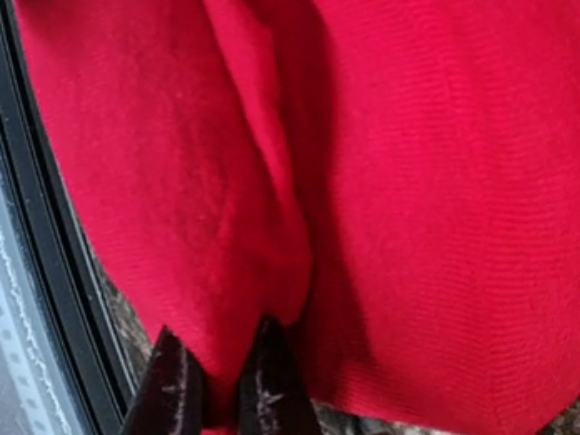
The depth at the spot at pixel (167, 82) is 6.9 centimeters.
Relative to the camera, the spot at pixel (150, 60) sits at a depth of 6.9 centimeters.
The spot at pixel (307, 40) appears at a camera distance of 7.0 centimeters.
The estimated depth of the spot at pixel (455, 369) from the camera is 6.6 centimeters.
The spot at pixel (247, 320) has a depth from the camera of 7.4 centimeters.
In camera coordinates, the spot at pixel (30, 45) has a depth of 7.6 centimeters.
The 3D distance between the spot at pixel (307, 40) and the spot at pixel (212, 60) comes to 1.2 centimeters.
